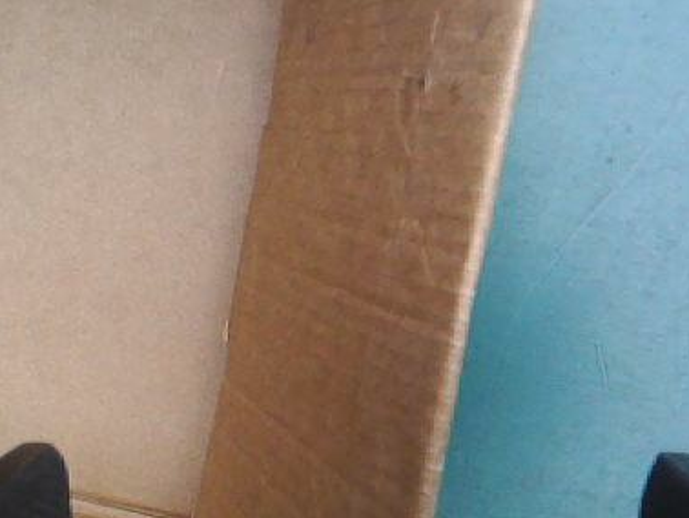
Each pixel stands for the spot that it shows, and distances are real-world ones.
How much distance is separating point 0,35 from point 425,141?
0.529ft

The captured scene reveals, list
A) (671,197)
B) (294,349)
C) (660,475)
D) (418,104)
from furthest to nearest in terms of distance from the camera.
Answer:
(671,197) > (294,349) > (418,104) > (660,475)

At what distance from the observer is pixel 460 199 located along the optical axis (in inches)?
5.77

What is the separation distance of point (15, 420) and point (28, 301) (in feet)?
0.117

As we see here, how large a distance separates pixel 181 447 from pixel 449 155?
0.481 ft

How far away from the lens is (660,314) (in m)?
0.246

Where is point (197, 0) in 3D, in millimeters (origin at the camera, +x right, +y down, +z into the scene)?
(-41, -73, 257)

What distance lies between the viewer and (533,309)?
251mm

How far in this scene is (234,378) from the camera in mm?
241

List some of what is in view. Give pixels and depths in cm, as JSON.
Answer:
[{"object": "box", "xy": [356, 300], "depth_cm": 17.6}]

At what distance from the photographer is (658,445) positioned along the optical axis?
247mm

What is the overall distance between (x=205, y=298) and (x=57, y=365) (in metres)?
0.049

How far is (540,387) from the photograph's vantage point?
251 mm

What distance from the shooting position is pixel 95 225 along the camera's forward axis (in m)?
0.263

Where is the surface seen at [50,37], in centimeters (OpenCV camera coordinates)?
(-8.5, -6.4, 26.3)

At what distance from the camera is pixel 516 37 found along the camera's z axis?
141 millimetres

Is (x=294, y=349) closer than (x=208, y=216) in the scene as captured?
Yes

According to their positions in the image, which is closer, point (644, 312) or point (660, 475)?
point (660, 475)
